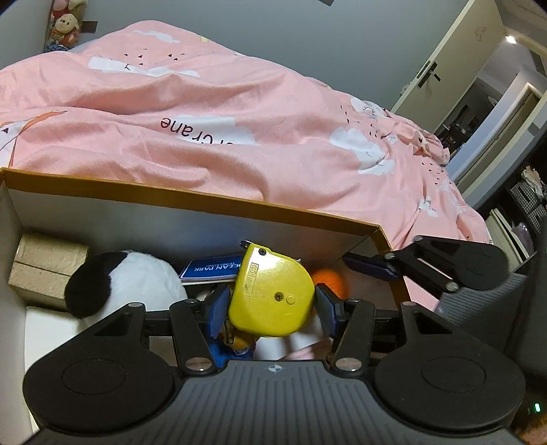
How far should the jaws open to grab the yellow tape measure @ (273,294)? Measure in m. 0.045 m
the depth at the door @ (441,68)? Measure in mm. Depth: 1332 mm.
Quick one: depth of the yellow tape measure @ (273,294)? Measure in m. Around 0.138 m.
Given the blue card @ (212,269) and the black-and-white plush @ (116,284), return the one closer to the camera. The nearer one is the black-and-white plush.
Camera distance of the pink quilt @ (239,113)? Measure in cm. Maybe 37.1 cm.
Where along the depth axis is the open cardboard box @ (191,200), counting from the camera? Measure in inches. The depth is 5.5 in.
